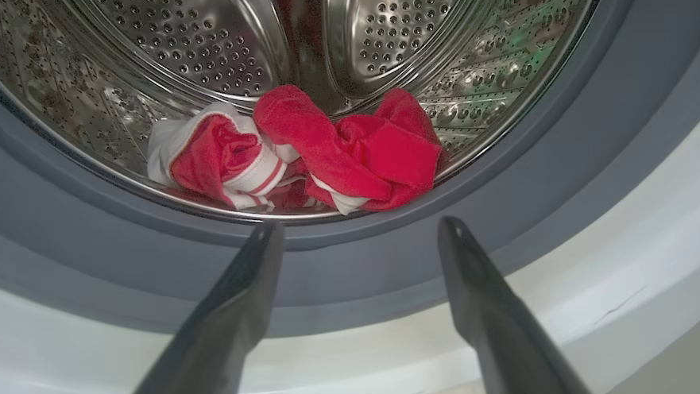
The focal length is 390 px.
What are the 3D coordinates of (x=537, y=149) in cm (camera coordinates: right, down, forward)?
(10.1, -2.5, 20.6)

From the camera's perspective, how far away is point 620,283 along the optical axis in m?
0.232

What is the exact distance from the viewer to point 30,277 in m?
0.164

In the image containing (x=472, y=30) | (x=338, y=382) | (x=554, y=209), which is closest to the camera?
(x=554, y=209)

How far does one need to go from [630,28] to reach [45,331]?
12.07 inches

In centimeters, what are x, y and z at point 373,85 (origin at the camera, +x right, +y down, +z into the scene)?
(3.2, -14.7, 50.4)

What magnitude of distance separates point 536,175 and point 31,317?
0.259m

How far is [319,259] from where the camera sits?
0.769 feet

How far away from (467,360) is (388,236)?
110mm

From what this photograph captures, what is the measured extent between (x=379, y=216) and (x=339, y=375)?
11.5 cm

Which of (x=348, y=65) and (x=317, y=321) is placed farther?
(x=348, y=65)

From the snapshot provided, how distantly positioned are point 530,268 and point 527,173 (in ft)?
0.191

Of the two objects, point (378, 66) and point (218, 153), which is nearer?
point (218, 153)

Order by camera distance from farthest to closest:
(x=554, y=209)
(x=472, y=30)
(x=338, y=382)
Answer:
(x=472, y=30) > (x=338, y=382) > (x=554, y=209)

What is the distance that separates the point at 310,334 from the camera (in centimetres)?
22.7

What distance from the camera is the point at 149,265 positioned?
0.653 ft

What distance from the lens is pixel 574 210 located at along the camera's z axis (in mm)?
188

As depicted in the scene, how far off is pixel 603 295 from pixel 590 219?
0.073m

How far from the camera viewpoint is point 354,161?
0.799ft

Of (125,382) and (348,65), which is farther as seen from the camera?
(348,65)

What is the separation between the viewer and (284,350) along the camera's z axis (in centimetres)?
24.9

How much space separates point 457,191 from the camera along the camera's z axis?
0.239 m

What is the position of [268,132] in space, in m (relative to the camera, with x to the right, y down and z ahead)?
(-0.054, -0.042, 0.254)
